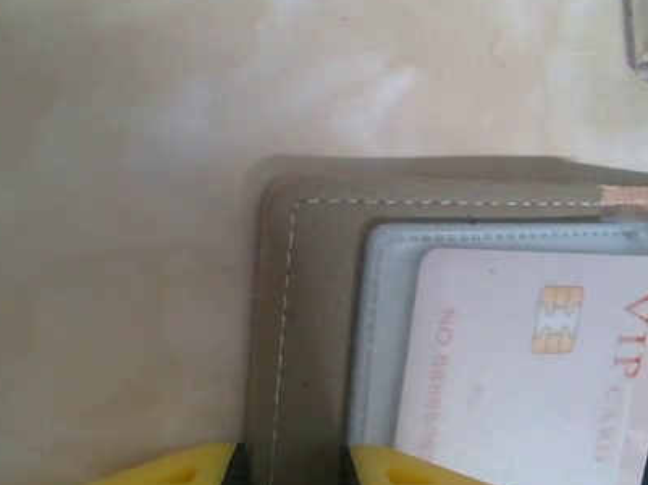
Input: How far away does the pale card @ (x=542, y=366) sit from the point where this was shot?
Output: around 0.104 metres
Input: what's the real distance pixel (x=435, y=364) to the pale card @ (x=542, y=366)
Output: around 0.020 metres
Input: Please identify which of pixel (x=513, y=55) and pixel (x=126, y=26) is nearest the camera.
Output: pixel (x=126, y=26)
Input: how far pixel (x=513, y=55) from pixel (x=477, y=322)
Output: around 0.041 metres
Input: What's the depth to pixel (x=406, y=425)?
Output: around 0.096 metres
Input: Pixel (x=126, y=26) to pixel (x=406, y=425), how far?
Output: around 0.067 metres
